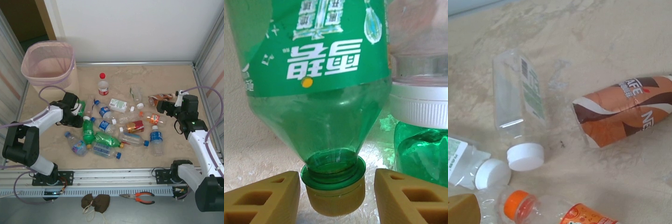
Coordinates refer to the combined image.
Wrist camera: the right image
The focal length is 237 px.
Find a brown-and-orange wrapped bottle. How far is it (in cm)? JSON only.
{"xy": [640, 106], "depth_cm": 23.7}
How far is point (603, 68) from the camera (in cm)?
33.9
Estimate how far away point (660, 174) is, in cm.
25.3
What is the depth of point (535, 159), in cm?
26.0
